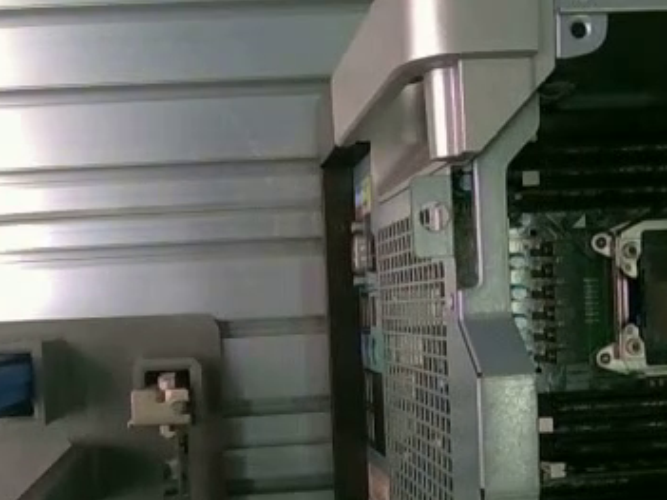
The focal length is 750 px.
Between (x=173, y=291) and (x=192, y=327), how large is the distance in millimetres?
21

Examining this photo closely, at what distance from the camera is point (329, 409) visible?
374mm

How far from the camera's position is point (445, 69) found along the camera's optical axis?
0.743 ft

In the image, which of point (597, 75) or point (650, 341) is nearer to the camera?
point (597, 75)

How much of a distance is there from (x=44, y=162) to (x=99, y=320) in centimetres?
8.3

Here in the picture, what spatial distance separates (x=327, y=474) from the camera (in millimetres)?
372

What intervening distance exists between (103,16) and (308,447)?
23.8 cm

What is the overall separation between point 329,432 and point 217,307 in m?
0.09

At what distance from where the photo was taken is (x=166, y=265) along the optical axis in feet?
1.21

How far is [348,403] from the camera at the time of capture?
359 mm

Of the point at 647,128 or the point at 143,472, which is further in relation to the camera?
the point at 647,128

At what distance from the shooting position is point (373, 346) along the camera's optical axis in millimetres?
339

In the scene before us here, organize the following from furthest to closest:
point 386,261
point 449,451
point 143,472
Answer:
1. point 143,472
2. point 386,261
3. point 449,451

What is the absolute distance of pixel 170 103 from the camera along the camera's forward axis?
1.230ft

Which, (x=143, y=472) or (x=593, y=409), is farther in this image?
(x=593, y=409)

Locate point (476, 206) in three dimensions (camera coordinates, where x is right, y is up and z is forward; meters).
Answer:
(0.042, 0.012, 0.235)

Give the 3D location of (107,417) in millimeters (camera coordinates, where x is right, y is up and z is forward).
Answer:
(-110, -81, 351)

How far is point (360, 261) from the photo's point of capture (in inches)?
13.83

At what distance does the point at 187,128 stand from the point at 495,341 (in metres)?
0.21

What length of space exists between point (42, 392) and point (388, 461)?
153 mm

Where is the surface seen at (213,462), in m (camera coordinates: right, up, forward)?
(-0.059, -0.105, 0.358)

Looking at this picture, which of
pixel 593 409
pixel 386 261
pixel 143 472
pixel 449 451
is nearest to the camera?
pixel 449 451

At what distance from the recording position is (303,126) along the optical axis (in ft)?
1.26
